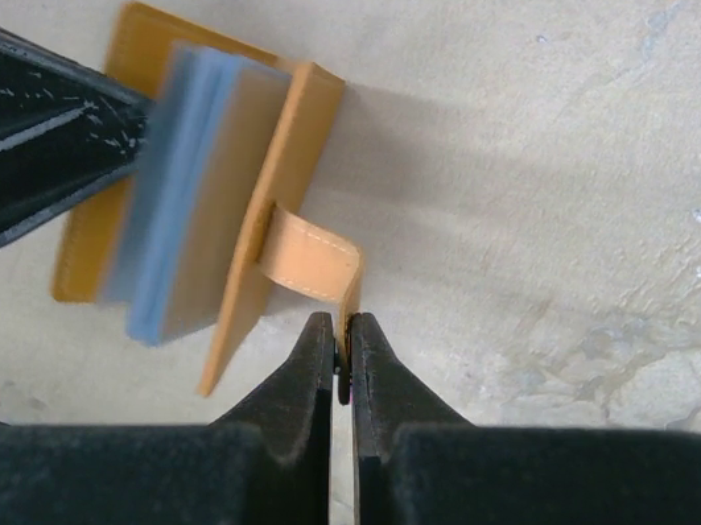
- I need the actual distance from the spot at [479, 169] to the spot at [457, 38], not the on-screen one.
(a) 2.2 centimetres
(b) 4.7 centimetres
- b
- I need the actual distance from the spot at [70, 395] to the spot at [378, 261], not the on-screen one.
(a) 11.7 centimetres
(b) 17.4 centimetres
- b
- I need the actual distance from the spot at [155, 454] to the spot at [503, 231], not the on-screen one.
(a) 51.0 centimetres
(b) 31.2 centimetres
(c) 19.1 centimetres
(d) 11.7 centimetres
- c
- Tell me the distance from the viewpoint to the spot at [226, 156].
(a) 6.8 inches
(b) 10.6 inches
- a
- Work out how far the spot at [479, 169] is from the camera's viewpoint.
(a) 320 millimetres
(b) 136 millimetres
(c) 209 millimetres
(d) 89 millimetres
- c
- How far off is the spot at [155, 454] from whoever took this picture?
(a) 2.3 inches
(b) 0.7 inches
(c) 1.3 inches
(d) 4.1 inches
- c
